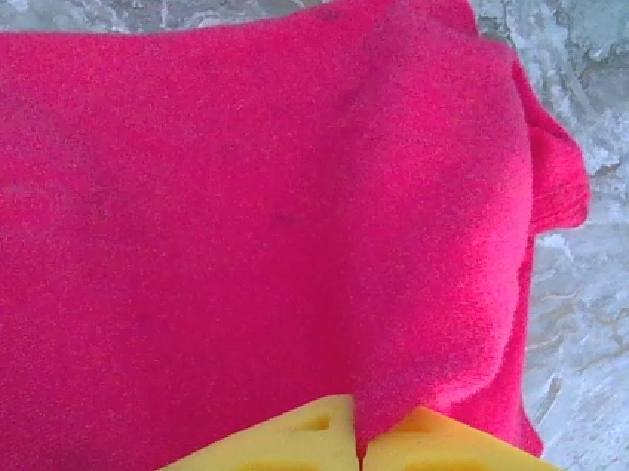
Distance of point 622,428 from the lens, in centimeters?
26.8 centimeters
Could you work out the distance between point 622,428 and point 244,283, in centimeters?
19.9 centimeters
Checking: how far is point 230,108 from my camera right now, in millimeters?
212 millimeters
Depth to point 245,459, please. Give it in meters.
0.073 meters
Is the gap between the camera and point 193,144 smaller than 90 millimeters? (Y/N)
N
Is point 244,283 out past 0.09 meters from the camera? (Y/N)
Y
